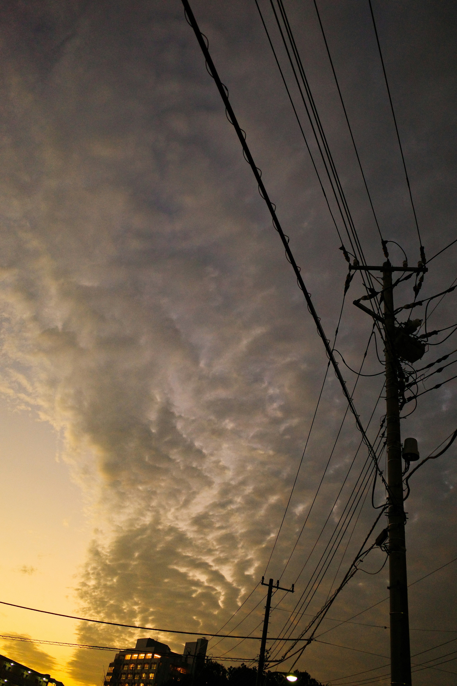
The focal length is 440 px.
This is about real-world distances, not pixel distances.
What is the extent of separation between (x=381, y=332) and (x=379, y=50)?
576 centimetres

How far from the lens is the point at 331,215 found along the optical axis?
891cm

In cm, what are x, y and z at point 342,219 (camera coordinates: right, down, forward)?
(238, -257, 923)

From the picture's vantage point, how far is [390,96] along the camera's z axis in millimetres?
7012

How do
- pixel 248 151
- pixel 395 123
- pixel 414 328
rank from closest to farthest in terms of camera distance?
pixel 248 151
pixel 395 123
pixel 414 328

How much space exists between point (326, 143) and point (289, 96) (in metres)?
1.19

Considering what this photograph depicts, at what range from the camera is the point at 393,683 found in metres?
6.56

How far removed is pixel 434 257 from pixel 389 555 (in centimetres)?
625

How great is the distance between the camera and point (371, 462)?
11.0m

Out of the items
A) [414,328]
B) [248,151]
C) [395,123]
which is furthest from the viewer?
[414,328]

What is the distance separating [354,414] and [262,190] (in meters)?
6.42

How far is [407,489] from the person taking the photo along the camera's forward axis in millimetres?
8391

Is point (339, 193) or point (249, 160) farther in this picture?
point (339, 193)

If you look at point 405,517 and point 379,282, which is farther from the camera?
point 379,282

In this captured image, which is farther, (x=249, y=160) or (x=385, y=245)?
(x=385, y=245)

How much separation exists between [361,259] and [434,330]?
2.41m

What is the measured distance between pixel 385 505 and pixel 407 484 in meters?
0.78

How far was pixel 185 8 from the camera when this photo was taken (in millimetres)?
4297

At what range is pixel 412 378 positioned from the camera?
9.50m

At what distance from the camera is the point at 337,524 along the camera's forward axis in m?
12.9

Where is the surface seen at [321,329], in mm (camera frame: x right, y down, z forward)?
(1737, -244, 8336)

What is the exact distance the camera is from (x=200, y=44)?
453 centimetres

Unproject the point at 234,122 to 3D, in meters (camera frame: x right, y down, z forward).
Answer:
(0.07, -2.51, 5.06)
